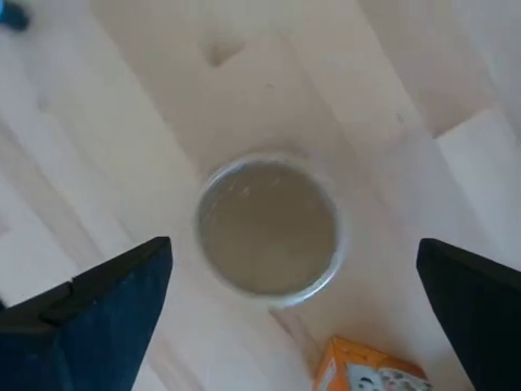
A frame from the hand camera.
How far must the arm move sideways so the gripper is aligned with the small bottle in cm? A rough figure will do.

Left 17 cm.

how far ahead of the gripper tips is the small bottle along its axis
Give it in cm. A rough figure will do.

Around 13 cm.

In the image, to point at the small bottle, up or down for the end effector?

Up.

